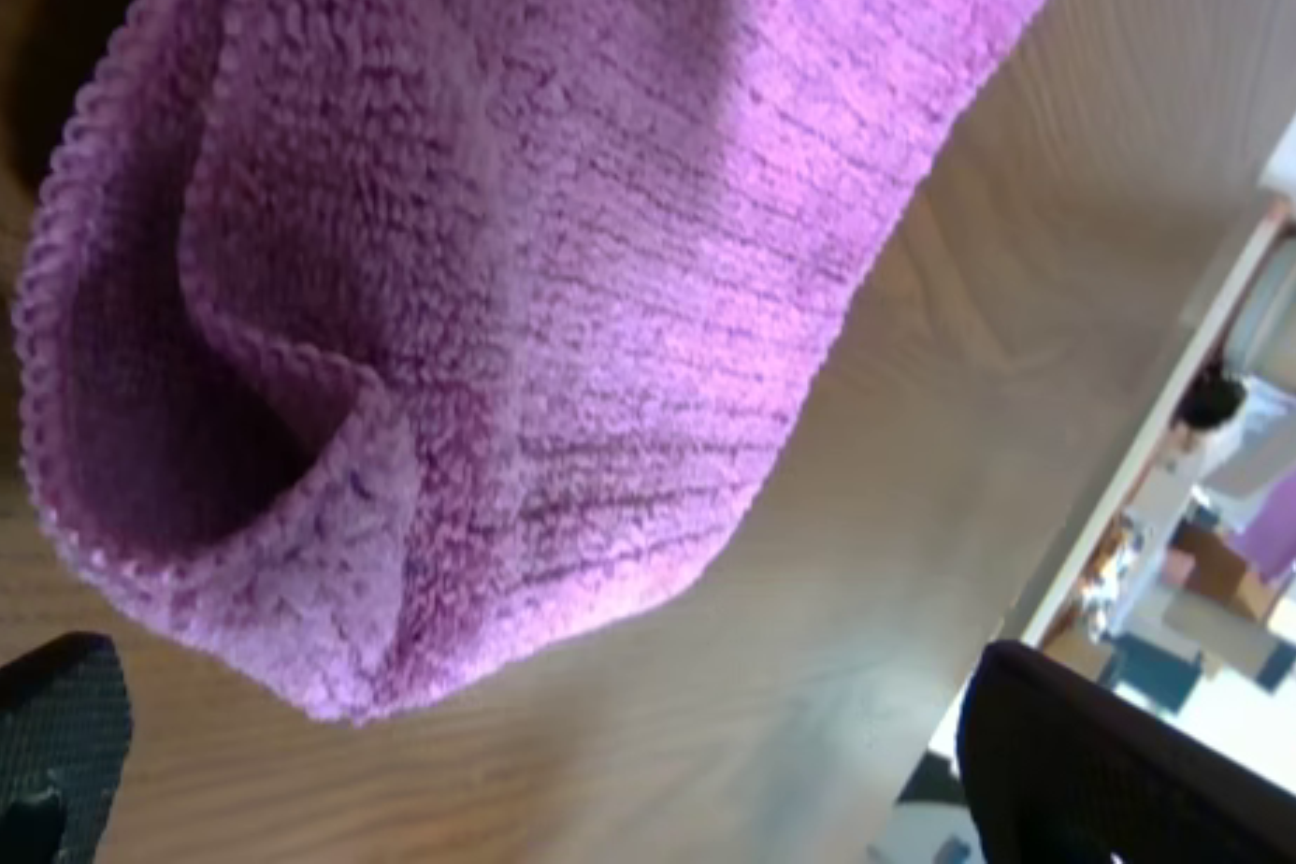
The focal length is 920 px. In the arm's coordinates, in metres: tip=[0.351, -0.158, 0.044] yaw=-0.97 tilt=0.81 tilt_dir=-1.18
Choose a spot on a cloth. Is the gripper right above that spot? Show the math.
Cloth: pixel (523, 102)
Where the gripper would land: (458, 624)
Offset right in the image ≈ 0.031 m
Offset up in the image ≈ 0.047 m
Image right, in the arm's axes = (cos(yaw), sin(yaw)) = (cos(-0.97), sin(-0.97)) = (0.565, -0.825)
Image up, in the arm's axes = (-sin(yaw), cos(yaw)) = (0.825, 0.565)
Move = offset right * image right + offset up * image up = 0.031 * (0.565, -0.825) + 0.047 * (0.825, 0.565) = (0.056, 0.001) m
Target = tip + move = (0.351, -0.158) + (0.056, 0.001) = (0.407, -0.157) m
Length of the move = sqrt(0.056^2 + 0.001^2) = 0.056 m
Lined up (within 0.02 m)? 0.056 >= 0.02, so no
